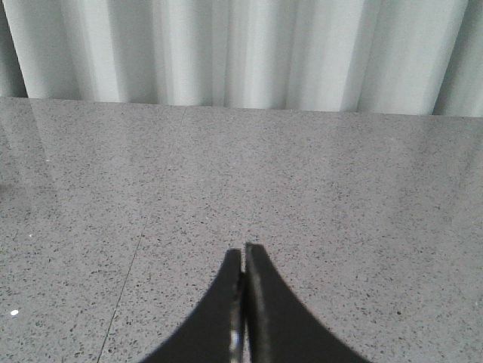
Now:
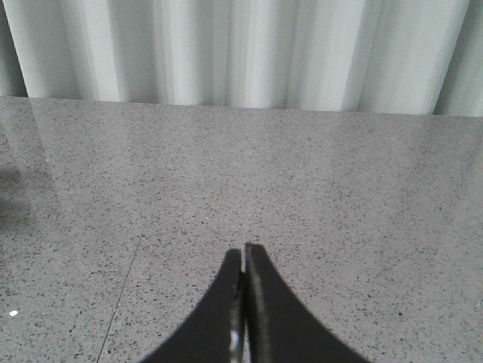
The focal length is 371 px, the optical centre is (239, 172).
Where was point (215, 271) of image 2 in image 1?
[215, 271]
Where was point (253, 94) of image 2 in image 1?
[252, 95]
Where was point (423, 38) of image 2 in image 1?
[421, 39]
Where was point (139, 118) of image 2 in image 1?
[139, 118]
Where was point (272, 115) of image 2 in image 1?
[272, 115]
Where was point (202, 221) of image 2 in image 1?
[202, 221]
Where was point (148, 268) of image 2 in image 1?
[148, 268]
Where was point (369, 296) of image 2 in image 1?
[368, 295]
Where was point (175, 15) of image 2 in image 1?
[175, 16]
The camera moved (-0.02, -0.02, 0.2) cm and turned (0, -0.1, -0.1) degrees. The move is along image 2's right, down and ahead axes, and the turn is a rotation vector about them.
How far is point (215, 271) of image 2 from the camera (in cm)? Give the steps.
Match in image 1: (215, 271)
Lens distortion: small
Corrected for the turn = (215, 271) rotated by (0, 0.1, 0.1) degrees = (215, 271)
Disparity in x = 215 - 215 = 0 px, too small to triangulate
Depth by eye ≈ 34.6 cm
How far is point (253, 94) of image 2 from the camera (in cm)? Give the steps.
Match in image 1: (252, 95)
Lens distortion: small
Corrected for the turn = (252, 95) rotated by (0, 0.1, 0.1) degrees = (253, 95)
Disparity in y = 95 - 94 = 1 px, too small to triangulate
Depth by eye ≈ 67.2 cm
